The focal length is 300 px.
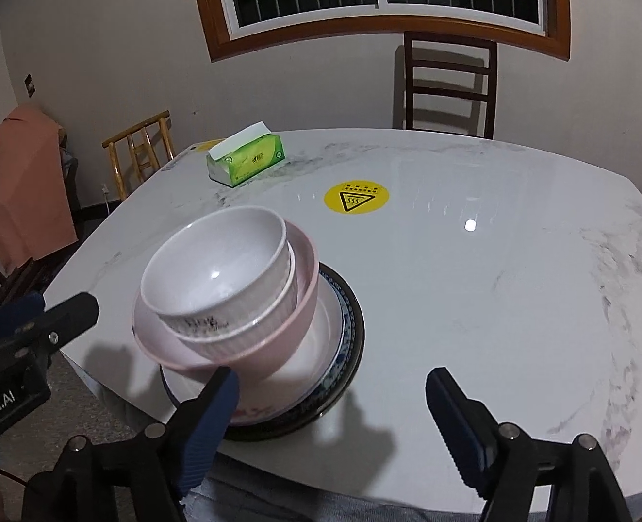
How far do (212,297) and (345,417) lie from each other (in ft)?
0.489

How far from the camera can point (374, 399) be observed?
222 mm

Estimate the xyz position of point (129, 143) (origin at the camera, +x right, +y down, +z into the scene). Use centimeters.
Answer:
(-99.8, -64.0, 124.1)

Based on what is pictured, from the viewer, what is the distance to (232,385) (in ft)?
0.327

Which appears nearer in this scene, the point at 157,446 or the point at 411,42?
the point at 157,446

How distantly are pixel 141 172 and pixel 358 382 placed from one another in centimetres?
160.6

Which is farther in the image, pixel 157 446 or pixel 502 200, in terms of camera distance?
pixel 502 200

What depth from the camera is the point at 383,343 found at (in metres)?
0.261

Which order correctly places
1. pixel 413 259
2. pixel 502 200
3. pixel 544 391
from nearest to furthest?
pixel 544 391 → pixel 413 259 → pixel 502 200

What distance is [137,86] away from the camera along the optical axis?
4.023 feet

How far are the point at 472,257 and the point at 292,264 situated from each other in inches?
9.07

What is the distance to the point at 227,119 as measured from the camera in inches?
51.19

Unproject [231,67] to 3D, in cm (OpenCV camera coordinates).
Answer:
(-41.3, -89.3, 111.5)

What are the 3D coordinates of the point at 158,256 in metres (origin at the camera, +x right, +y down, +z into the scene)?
(-0.131, -0.006, 0.215)

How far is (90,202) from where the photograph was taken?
1988mm

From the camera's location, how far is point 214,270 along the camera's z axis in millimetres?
245

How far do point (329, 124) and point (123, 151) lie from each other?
4.302 feet

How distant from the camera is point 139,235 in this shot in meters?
0.489

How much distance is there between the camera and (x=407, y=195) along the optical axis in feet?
1.415

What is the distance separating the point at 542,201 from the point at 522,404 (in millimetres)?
361

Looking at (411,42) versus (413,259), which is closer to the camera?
(413,259)

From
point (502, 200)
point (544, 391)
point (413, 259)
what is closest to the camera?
point (544, 391)

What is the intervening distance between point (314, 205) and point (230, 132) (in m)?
1.153
